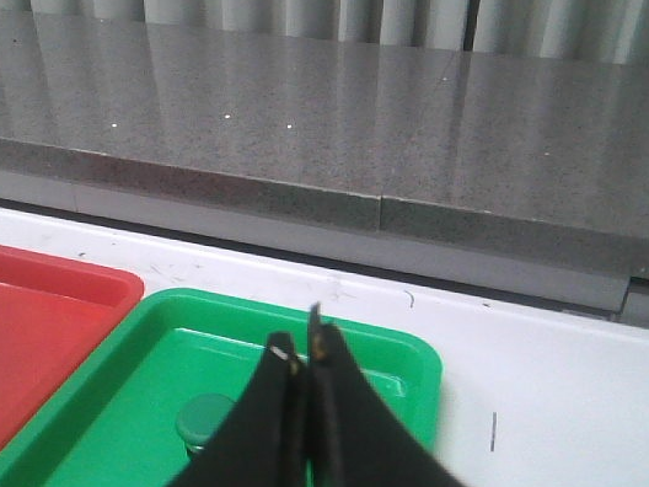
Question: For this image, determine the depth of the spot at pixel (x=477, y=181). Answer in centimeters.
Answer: Around 62.0 cm

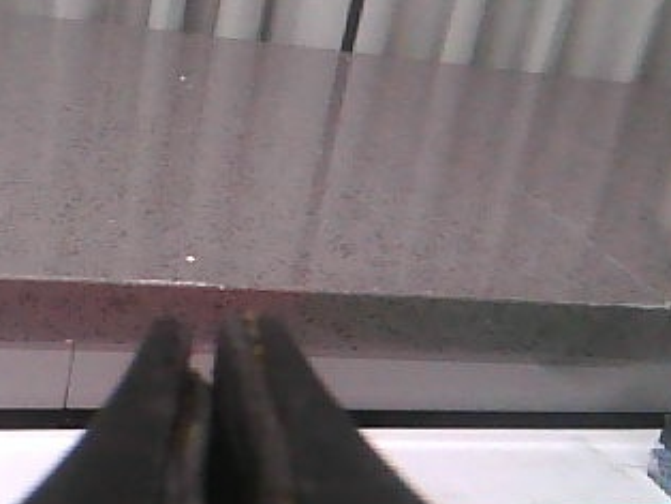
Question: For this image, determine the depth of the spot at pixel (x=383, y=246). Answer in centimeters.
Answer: Around 69.9 cm

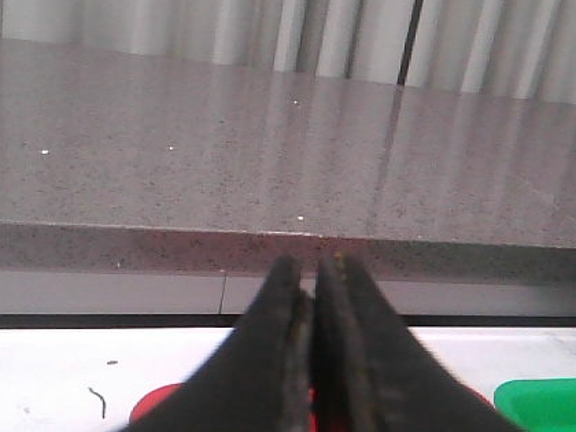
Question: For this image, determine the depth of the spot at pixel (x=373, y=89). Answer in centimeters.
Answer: Around 119.4 cm

